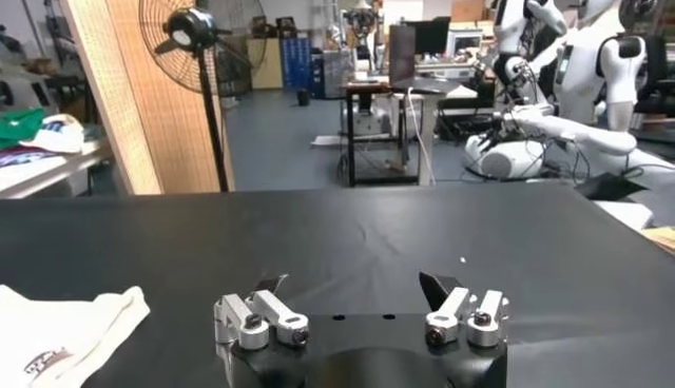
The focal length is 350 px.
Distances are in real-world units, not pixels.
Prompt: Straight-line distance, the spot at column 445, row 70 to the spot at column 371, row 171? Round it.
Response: Around 119 cm, point to point.

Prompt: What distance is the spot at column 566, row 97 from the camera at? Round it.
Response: It's 151 cm away.

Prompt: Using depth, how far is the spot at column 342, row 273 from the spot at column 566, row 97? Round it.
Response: That's roughly 158 cm.

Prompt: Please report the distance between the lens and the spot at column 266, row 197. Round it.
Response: Around 60 cm.

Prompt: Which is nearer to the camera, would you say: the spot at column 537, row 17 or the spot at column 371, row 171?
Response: The spot at column 537, row 17, it seems.

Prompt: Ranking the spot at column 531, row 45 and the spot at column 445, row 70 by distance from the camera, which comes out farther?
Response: That would be the spot at column 445, row 70.

